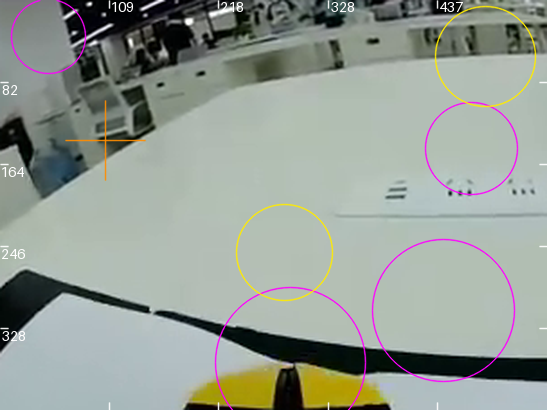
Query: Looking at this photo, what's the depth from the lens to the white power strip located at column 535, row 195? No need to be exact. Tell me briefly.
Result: I'd estimate 0.2 m.
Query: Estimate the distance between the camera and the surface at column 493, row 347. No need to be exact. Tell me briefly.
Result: About 0.1 m.
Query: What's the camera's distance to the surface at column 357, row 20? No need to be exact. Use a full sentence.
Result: The camera is 2.8 m from the surface at column 357, row 20.
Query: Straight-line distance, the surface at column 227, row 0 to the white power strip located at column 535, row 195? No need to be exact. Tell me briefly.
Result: It comes to 5.7 m.
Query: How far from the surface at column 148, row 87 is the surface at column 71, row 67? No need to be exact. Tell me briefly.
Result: It's about 1.4 m.
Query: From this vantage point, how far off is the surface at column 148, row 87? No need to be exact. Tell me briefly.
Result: It's about 2.5 m away.
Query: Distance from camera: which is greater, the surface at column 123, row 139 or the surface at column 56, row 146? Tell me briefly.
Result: It's the surface at column 56, row 146.
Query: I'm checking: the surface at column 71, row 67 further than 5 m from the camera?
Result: no
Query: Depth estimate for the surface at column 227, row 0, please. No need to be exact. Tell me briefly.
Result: About 5.0 m.
